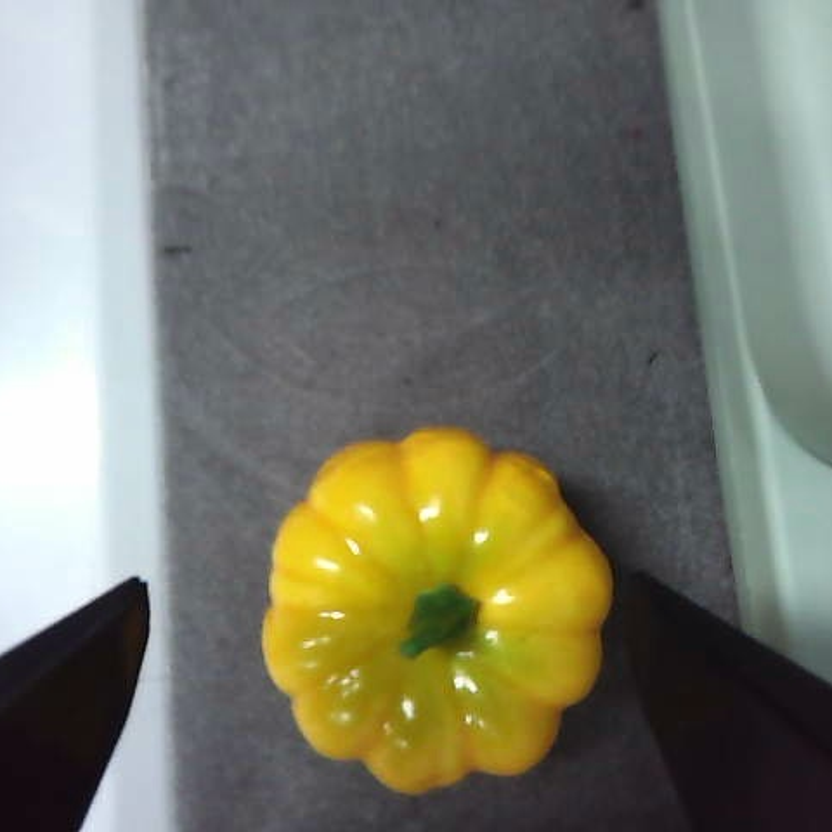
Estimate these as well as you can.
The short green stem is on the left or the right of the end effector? right
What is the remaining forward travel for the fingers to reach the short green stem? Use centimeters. 3.1 cm
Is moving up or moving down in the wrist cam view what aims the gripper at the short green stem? down
